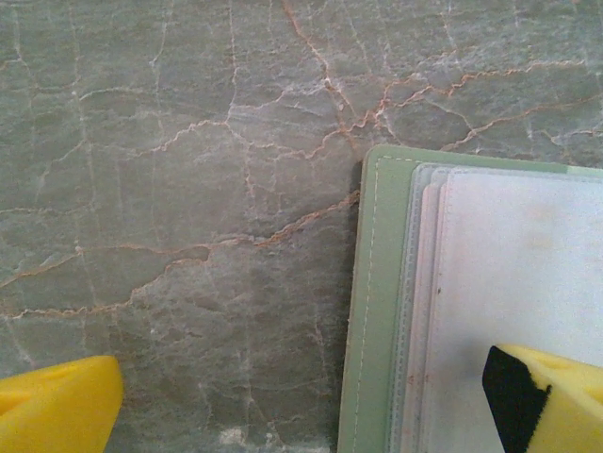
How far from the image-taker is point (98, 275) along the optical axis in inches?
4.13

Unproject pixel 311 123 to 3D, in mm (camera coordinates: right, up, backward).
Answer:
(4, 30, -107)

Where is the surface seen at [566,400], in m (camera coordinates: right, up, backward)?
(0.048, -0.031, -0.066)

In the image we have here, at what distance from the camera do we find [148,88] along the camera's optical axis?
106mm

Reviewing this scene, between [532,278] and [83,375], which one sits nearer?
[83,375]

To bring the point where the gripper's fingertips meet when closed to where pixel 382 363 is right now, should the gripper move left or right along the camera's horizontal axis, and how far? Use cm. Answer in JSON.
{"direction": "right", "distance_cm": 2.3}

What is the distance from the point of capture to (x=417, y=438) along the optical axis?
4.09 inches

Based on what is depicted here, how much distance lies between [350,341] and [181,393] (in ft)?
0.165

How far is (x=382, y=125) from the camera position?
0.107 metres

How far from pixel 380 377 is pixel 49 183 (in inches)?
4.31

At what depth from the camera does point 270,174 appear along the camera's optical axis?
0.349 feet

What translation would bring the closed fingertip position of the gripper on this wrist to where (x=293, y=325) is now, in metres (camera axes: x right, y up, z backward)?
(-0.002, 0.007, -0.012)

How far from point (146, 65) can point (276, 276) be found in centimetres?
7.1

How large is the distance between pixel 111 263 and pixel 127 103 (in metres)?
0.046

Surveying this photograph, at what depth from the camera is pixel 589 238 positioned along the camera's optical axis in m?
0.101

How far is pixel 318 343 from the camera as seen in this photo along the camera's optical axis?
106mm

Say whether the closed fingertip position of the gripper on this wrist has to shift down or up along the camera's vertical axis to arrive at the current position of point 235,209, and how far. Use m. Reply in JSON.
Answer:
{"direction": "up", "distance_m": 0.040}

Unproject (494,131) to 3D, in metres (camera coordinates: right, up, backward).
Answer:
(0.058, 0.028, -0.108)

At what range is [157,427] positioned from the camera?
0.343 feet

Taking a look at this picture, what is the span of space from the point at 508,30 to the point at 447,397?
0.352ft

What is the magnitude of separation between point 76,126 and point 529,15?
13.6cm

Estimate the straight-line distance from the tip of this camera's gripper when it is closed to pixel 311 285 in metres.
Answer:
0.022

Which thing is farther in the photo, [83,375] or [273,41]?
[273,41]

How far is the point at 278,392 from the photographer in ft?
0.346

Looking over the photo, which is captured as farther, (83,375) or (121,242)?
(121,242)
